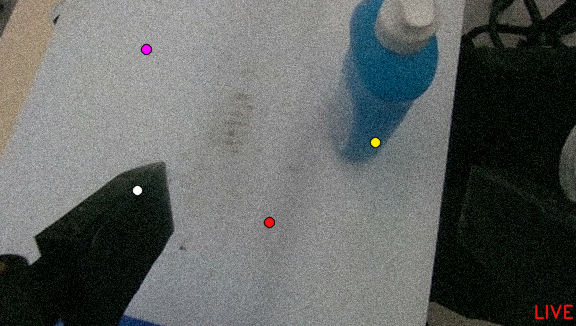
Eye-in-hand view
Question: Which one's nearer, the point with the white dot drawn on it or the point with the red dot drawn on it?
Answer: the point with the white dot drawn on it

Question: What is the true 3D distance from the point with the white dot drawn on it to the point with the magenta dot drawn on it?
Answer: around 14.5 in

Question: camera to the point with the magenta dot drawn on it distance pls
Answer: around 15.0 in

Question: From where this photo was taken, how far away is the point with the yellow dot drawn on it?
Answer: around 11.0 in

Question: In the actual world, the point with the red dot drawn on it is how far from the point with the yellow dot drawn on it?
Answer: around 5.4 in

